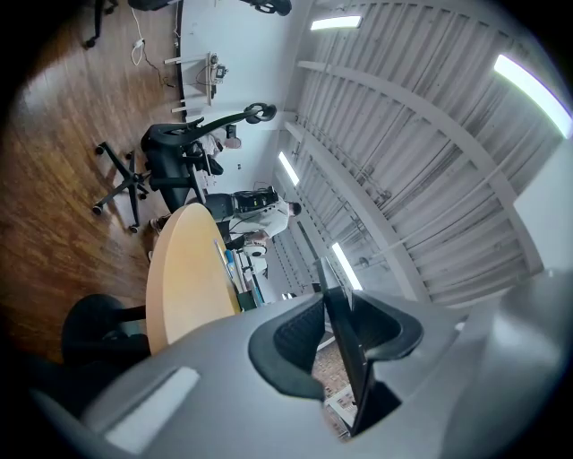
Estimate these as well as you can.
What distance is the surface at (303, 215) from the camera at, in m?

4.464 metres.

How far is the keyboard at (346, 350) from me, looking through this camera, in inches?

3.5 inches.

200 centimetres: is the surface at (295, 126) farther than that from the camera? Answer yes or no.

Yes.

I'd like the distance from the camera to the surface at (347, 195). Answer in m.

2.257 metres.

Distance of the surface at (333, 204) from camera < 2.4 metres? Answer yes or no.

No.

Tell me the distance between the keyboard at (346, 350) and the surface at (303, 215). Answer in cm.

443.2 centimetres.

